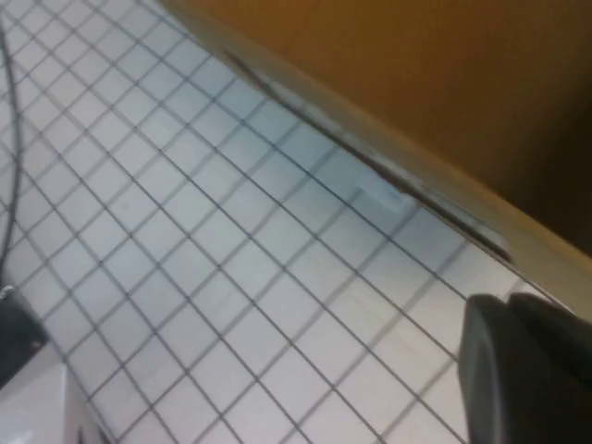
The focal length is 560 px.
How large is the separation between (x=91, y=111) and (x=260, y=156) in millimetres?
218

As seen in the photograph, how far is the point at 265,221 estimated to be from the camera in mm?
514

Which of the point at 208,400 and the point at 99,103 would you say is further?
the point at 99,103

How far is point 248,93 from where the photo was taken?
576 millimetres

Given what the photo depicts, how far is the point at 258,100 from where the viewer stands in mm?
571

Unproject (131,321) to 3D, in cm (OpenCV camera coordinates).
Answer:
(-14.1, 8.4, 50.6)

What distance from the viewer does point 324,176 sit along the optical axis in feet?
1.695

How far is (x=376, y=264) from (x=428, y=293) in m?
0.049

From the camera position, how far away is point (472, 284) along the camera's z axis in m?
0.432

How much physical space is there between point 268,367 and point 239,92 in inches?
11.26

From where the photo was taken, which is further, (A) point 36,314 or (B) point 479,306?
(A) point 36,314

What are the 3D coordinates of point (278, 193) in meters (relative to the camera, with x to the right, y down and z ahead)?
(-0.009, -0.033, 0.523)

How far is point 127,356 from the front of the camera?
19.34 inches

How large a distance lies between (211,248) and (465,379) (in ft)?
1.377

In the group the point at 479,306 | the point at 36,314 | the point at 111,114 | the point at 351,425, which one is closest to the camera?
the point at 479,306

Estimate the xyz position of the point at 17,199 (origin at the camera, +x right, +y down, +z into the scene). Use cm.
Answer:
(-28.8, -3.1, 60.0)

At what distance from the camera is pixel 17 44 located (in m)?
0.717

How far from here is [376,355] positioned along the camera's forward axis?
431 millimetres

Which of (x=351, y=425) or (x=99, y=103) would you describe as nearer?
(x=351, y=425)

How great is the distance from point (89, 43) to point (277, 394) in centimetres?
48.3

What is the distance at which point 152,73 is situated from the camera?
0.623 metres

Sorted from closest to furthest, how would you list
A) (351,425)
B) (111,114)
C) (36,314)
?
(351,425) < (36,314) < (111,114)

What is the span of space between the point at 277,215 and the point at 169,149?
0.144m
